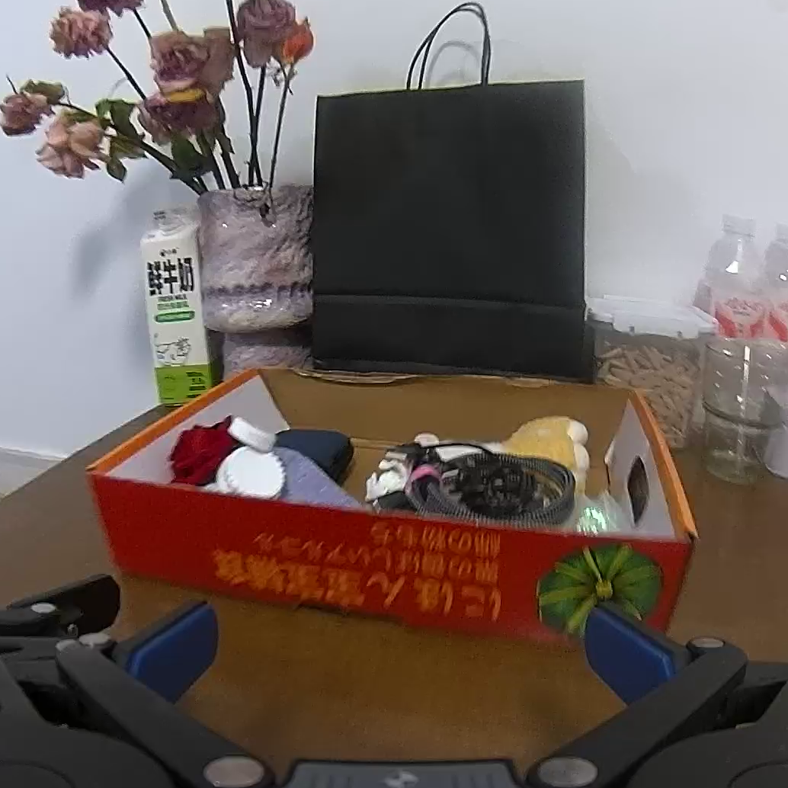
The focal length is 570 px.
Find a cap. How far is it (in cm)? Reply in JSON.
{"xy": [243, 432], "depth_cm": 33.4}
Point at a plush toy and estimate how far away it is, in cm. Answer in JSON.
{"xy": [556, 439], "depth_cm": 35.2}
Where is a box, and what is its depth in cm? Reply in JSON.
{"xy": [404, 566], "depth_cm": 26.3}
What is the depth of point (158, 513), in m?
0.290
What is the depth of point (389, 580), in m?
0.269
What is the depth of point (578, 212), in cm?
41.1
